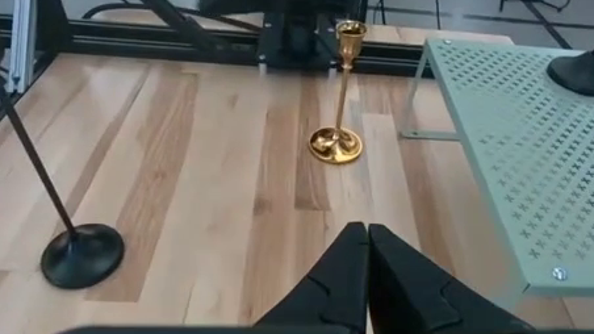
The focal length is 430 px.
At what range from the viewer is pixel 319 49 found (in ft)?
2.158

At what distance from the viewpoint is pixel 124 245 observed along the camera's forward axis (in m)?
0.417

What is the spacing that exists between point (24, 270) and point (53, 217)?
0.061m

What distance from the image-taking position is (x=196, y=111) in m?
0.578

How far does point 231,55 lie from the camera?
0.661 metres

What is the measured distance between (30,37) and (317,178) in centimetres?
43.8

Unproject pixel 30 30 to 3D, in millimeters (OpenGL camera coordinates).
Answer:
(-357, 183, -594)

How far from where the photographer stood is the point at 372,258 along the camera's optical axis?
8.6 centimetres

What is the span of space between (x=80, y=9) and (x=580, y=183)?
71.3 cm

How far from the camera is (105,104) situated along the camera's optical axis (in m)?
0.577

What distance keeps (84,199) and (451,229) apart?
38.9cm

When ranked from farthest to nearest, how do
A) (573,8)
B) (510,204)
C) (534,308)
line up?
(573,8), (534,308), (510,204)

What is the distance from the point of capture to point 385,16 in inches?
111.91

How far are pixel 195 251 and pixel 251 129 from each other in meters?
0.194

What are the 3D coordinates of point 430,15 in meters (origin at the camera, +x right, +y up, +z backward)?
(0.925, 1.051, -2.872)

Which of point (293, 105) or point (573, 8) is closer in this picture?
point (293, 105)

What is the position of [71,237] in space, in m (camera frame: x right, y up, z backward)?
(-0.196, -0.061, -0.383)

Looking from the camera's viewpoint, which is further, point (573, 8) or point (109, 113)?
point (573, 8)

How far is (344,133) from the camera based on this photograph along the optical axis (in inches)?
21.26

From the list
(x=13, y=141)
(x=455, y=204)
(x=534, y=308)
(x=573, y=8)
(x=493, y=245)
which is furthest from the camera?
(x=573, y=8)

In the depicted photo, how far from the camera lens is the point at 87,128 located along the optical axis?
540mm

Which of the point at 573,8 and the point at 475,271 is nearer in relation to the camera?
the point at 475,271

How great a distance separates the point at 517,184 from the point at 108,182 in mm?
407
